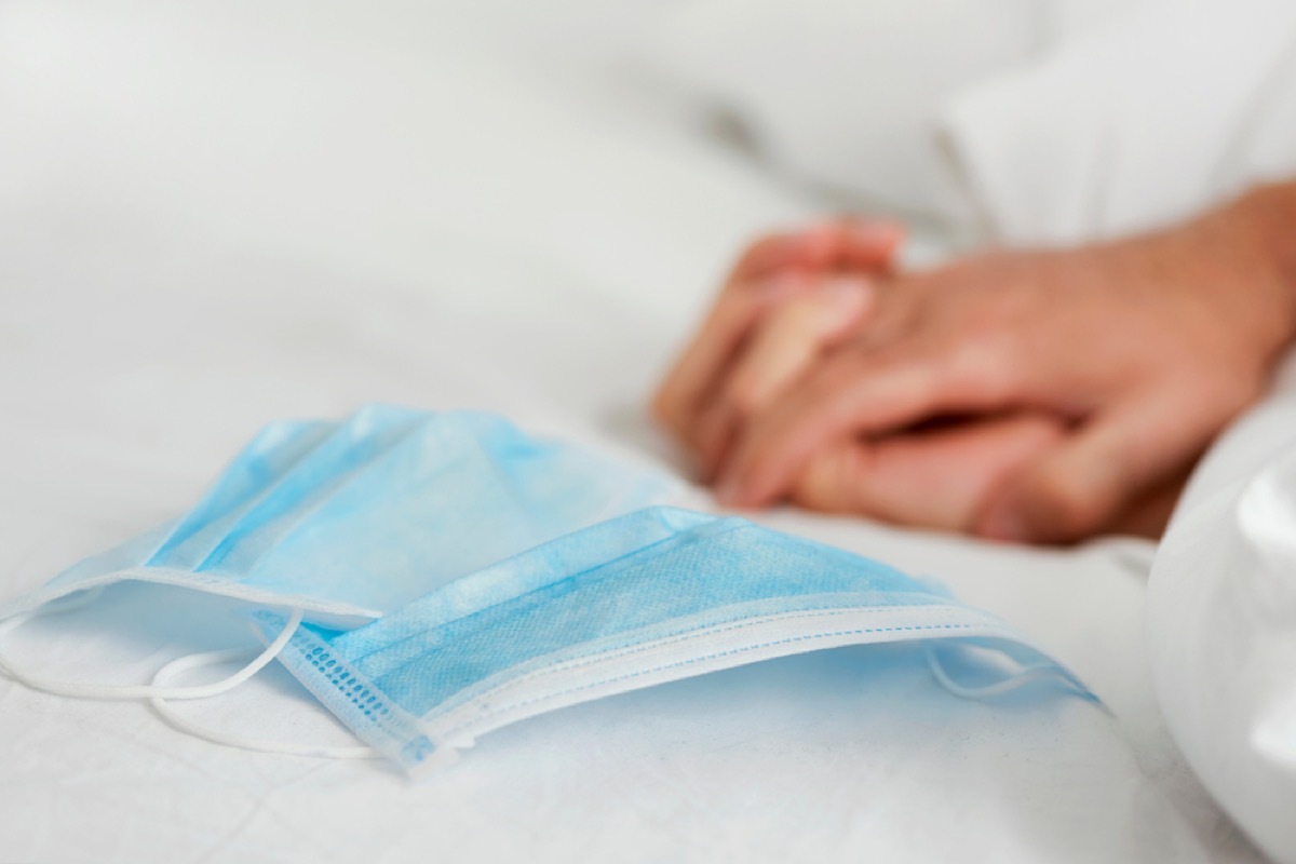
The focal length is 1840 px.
Input: real length of the blue surgical face mask at [629, 631]?
A) 25.6 cm
B) 16.6 cm
Output: B
Input: I'd like the distance from the camera to the blue surgical face mask at [629, 631].
A) 38.6 cm
B) 56.8 cm
C) 83.6 cm
D) 26.2 cm
Output: A
Input: Tell me the distance between the camera and the white elastic ear loop at [227, 736].
A) 21.1 cm
B) 11.9 cm
C) 37.5 cm
D) 66.7 cm
Output: C
